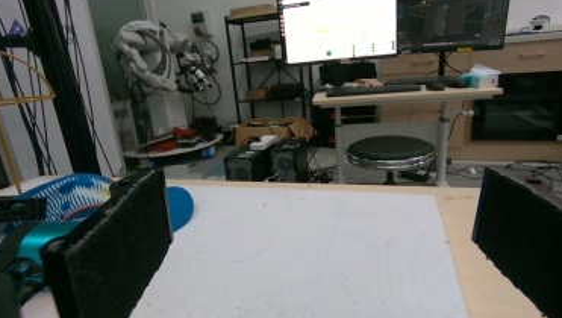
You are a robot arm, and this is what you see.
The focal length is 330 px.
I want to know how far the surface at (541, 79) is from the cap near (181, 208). They're about 2546 millimeters apart.
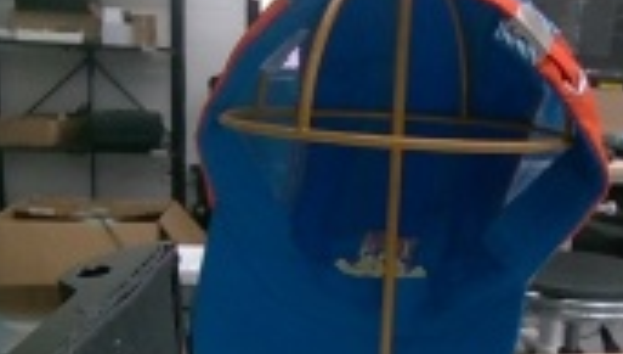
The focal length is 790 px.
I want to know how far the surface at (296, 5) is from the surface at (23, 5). They're about 2912 millimeters apart.
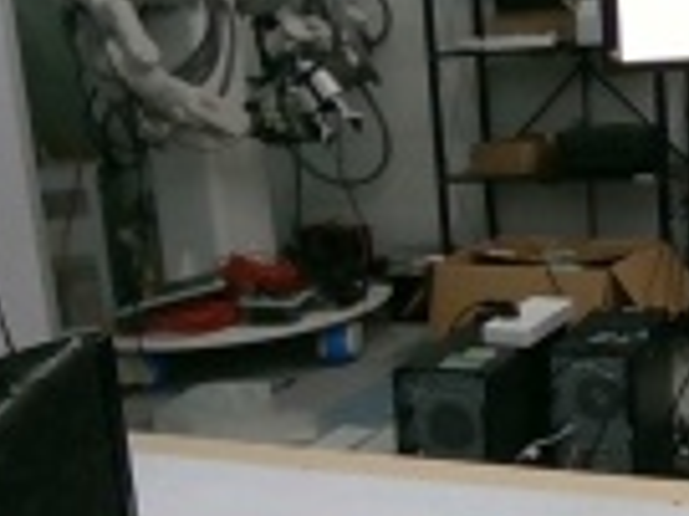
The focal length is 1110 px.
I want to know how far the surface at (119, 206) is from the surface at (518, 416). They're about 1836 millimeters apart.
